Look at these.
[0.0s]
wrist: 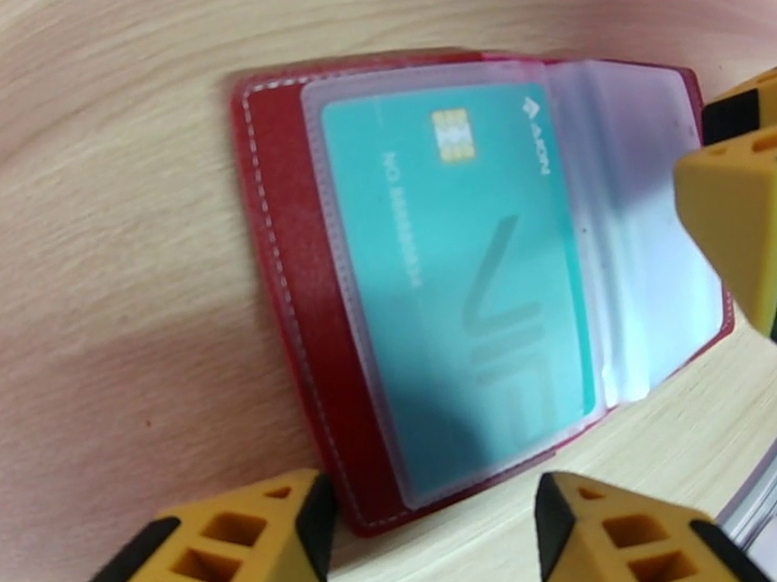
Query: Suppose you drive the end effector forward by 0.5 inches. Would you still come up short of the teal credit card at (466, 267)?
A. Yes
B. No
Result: A. Yes
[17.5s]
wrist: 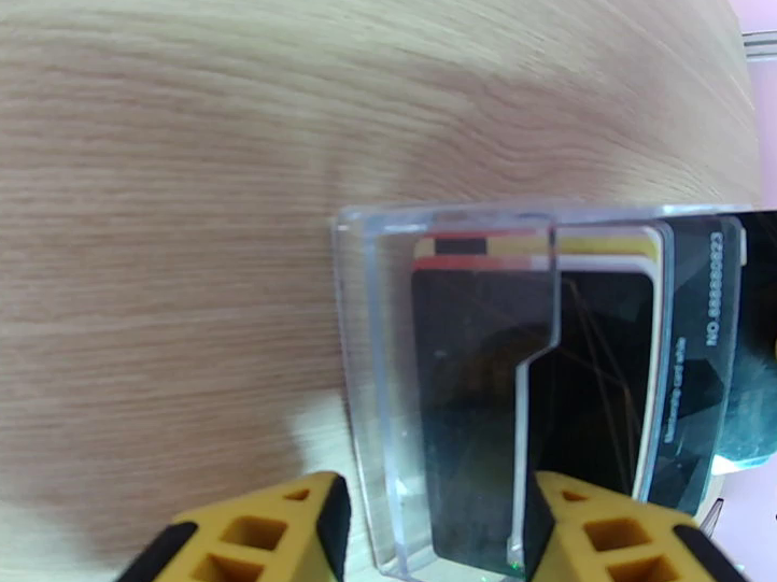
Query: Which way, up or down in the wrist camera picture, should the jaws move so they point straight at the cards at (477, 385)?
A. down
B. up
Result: B. up
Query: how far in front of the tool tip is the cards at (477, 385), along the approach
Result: 0.5 inches
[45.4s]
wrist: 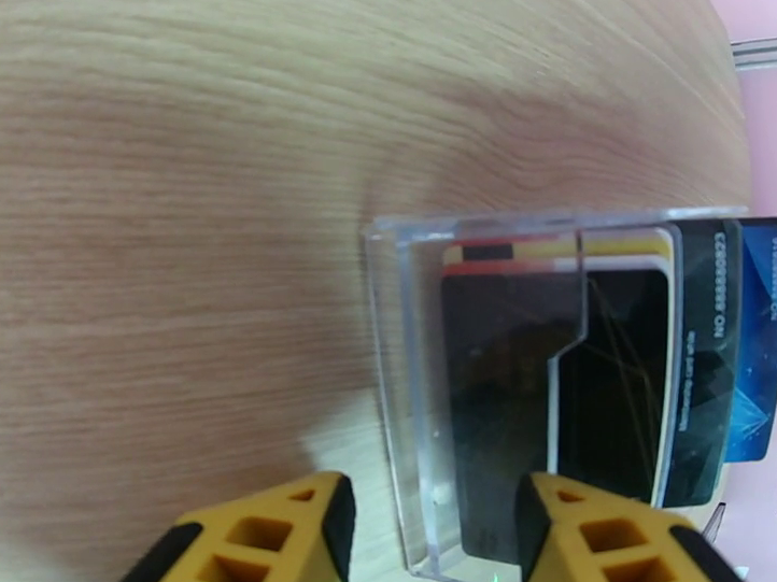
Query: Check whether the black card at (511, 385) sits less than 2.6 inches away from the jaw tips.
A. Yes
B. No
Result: A. Yes
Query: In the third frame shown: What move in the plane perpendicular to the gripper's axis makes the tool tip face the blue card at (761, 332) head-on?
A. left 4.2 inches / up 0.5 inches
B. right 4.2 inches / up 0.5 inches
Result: B. right 4.2 inches / up 0.5 inches
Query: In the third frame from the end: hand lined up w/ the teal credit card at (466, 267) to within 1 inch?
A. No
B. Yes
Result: A. No
